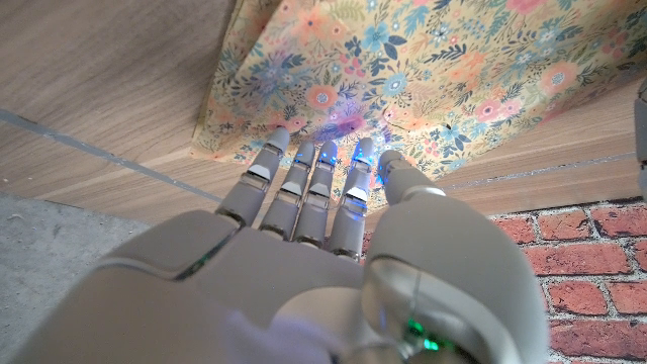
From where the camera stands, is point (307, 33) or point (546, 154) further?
point (546, 154)

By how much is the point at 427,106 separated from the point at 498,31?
51mm

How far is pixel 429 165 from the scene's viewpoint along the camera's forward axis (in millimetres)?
227

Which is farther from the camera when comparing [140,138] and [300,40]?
[140,138]

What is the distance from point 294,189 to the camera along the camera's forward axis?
13.5 cm

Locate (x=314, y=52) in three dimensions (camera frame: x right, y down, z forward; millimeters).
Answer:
(-7, -70, 123)

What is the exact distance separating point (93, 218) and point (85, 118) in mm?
309

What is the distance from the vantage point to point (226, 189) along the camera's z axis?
332 mm

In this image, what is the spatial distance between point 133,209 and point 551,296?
0.840m

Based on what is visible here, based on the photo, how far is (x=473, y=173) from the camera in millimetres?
329

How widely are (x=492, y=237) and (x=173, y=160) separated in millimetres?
293

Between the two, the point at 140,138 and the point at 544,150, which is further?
the point at 544,150

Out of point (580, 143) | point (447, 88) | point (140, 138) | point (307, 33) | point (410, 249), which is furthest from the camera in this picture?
point (580, 143)

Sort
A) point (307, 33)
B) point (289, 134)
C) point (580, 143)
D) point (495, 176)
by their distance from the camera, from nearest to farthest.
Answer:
1. point (307, 33)
2. point (289, 134)
3. point (580, 143)
4. point (495, 176)

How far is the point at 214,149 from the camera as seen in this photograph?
19.6 cm

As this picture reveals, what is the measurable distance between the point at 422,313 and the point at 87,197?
0.472 meters

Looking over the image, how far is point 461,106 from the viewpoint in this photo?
0.539ft

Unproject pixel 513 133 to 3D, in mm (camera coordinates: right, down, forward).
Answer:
(161, -45, 195)

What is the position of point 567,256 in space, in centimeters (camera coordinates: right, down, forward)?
(52.4, 13.4, 49.1)

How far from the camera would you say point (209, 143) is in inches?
7.53

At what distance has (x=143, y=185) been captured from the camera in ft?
0.999

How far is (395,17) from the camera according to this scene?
0.110m

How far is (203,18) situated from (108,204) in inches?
15.33
